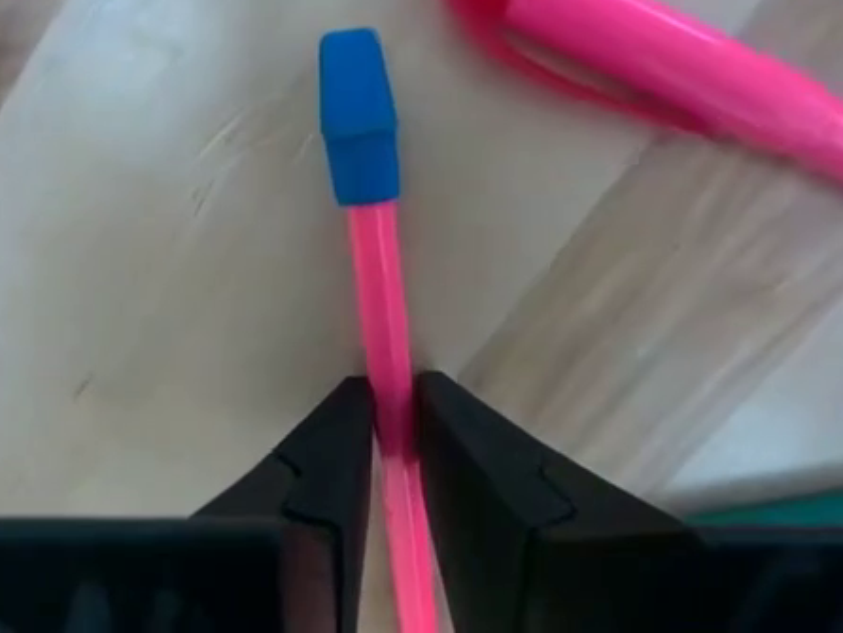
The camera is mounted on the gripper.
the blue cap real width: 11 millimeters
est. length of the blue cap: 24 millimeters
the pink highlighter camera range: 80 millimeters
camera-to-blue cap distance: 83 millimeters
